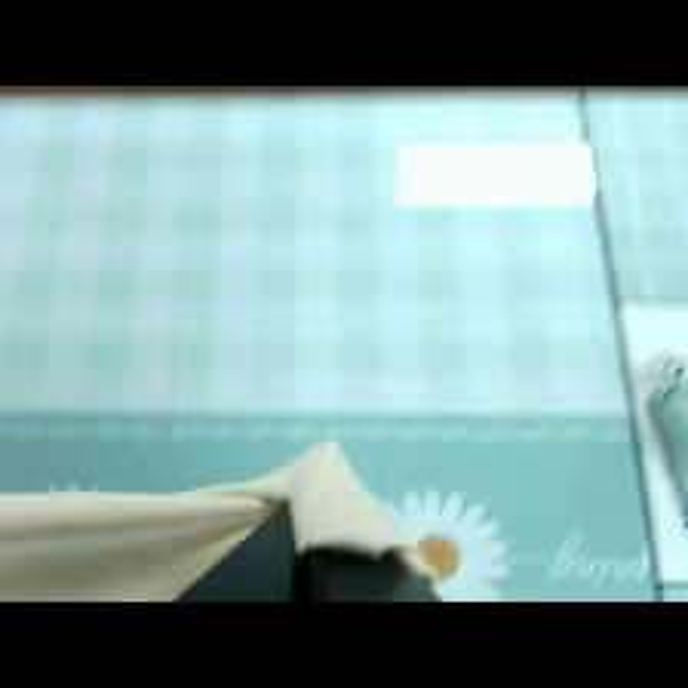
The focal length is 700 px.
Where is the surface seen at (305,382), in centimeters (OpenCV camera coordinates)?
(0.6, -0.1, 66.3)

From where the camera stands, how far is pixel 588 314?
68.4cm

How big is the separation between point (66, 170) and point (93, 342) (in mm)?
207

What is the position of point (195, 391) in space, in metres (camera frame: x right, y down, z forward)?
(-0.097, 0.008, 0.661)

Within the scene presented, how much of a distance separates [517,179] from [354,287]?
8.38 inches

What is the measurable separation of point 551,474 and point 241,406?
286 millimetres

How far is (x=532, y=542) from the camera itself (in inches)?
23.80

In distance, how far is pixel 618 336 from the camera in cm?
67.6

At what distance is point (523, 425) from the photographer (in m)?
0.65

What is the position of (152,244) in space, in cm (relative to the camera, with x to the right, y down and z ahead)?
(-15.0, -14.3, 72.0)

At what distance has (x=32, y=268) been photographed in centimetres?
70.7

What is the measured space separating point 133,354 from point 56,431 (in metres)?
0.10

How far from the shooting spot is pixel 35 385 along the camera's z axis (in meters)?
0.66

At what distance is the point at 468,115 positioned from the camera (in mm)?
770

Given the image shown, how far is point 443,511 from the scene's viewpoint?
615mm

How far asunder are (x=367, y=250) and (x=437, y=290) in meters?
0.08

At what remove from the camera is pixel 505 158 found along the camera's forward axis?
74.8 cm

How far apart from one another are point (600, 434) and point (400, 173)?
333mm
